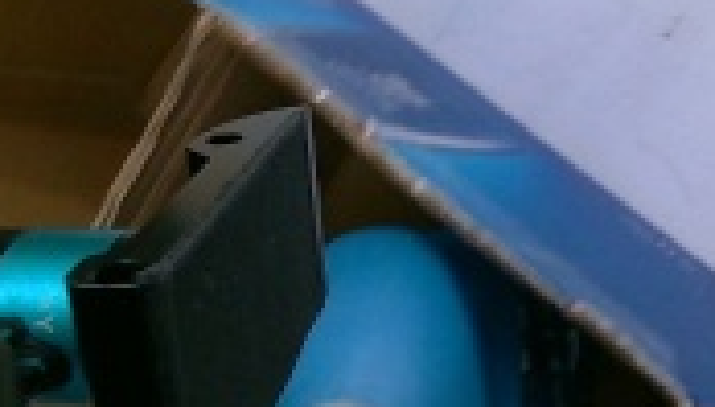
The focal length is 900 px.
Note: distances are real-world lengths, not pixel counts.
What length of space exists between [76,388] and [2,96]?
0.922ft

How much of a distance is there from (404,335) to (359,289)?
0.052 ft

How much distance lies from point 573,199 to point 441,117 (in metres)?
0.053

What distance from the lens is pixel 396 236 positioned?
0.718 ft

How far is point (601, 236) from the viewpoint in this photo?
26.0cm

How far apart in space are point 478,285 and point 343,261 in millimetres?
33

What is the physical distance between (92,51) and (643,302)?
24.1 centimetres

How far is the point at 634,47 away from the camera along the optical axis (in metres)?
0.334

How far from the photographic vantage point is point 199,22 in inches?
15.89

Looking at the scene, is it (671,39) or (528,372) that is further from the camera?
(671,39)

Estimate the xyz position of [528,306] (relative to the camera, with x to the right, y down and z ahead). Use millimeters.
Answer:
(45, 27, 234)

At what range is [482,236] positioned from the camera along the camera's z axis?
0.192 meters

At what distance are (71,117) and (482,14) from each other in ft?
0.535

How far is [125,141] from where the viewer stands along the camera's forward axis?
15.00 inches

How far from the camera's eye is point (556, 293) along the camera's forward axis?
0.187m

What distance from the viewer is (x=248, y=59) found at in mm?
233

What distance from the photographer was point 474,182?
0.224m

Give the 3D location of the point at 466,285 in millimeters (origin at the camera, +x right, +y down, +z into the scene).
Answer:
(26, 20, 213)

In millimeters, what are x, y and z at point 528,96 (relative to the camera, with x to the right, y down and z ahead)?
(68, -43, 353)
